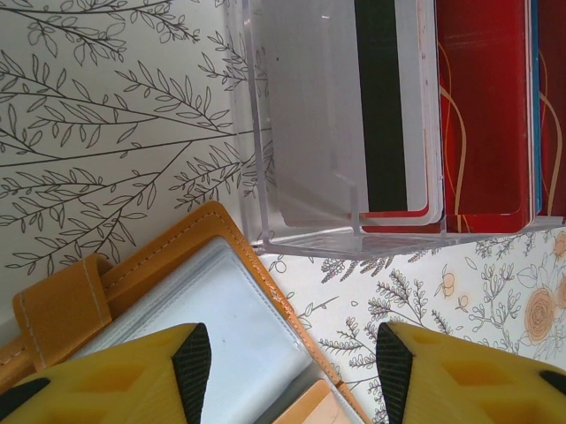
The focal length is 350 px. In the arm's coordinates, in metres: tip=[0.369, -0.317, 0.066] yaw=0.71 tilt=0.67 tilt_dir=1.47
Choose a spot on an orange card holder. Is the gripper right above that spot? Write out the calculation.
Orange card holder: at (177, 265)
Going straight down, the gripper lands at: (241, 306)
Gap right in the picture ≈ -0.023 m
Gap up in the picture ≈ 0.017 m
Picture right, in the arm's axes = (cos(yaw), sin(yaw)) = (cos(0.71), sin(0.71)) = (0.758, 0.652)
Picture up, in the arm's axes = (-sin(yaw), cos(yaw)) = (-0.652, 0.758)
Move = gap right · picture right + gap up · picture up = -0.023 · (0.758, 0.652) + 0.017 · (-0.652, 0.758) = (-0.029, -0.002) m
Target = tip + move = (0.369, -0.317) + (-0.029, -0.002) = (0.340, -0.319) m
Length of the move = √((-0.029)² + (-0.002)²) = 0.029 m
Lined up (within 0.02 m)? 0.029 ≥ 0.02, so no
